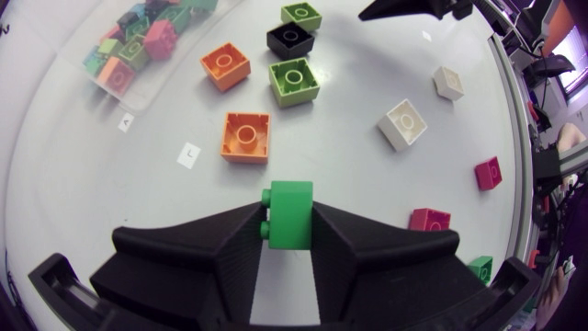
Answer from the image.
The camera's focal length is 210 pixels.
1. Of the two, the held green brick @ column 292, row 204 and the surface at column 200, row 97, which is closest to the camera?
the held green brick @ column 292, row 204
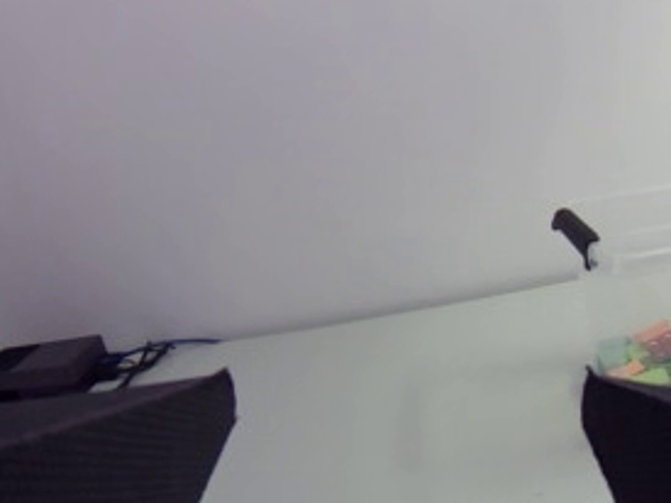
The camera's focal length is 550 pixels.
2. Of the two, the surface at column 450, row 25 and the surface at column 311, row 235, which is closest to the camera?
the surface at column 450, row 25
